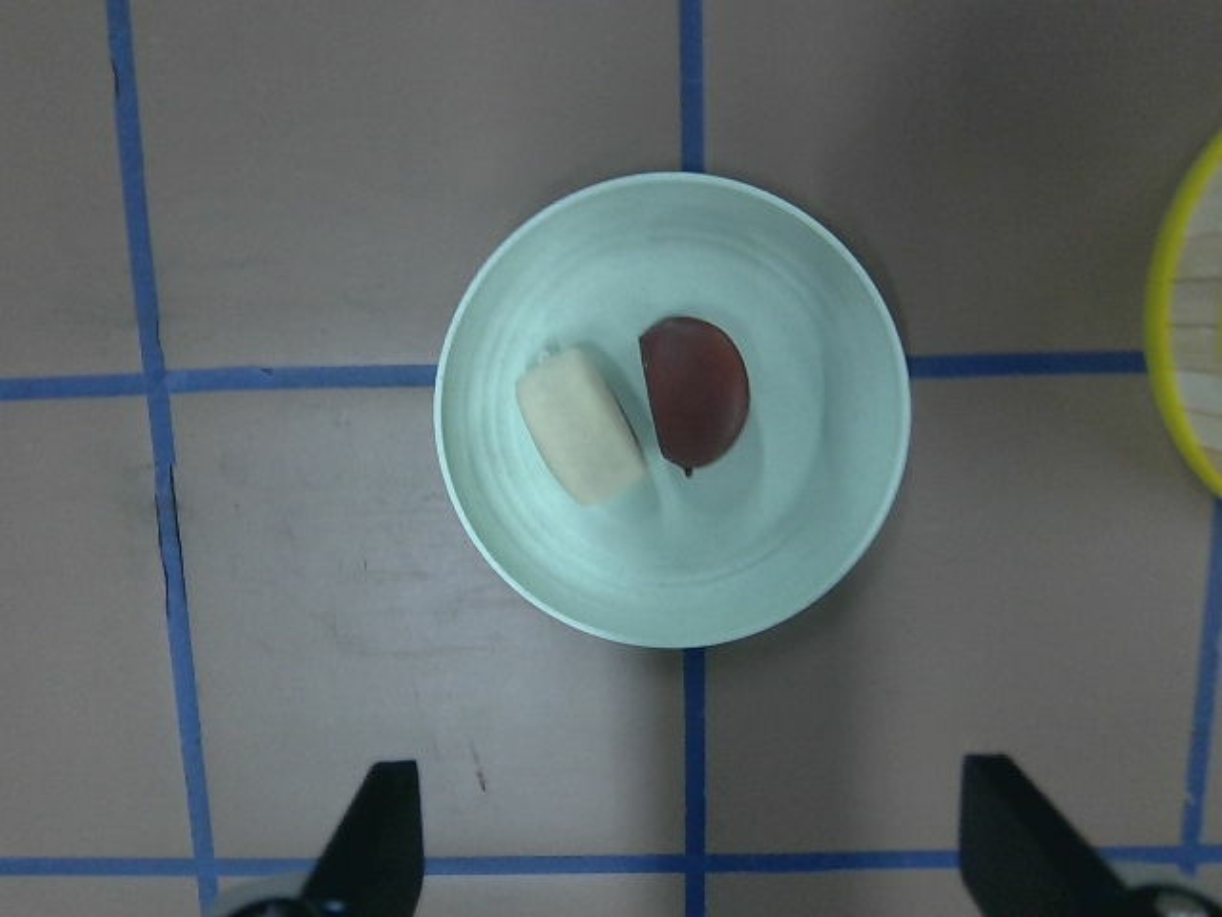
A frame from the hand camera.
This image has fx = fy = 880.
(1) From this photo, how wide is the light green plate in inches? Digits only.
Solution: 7.6
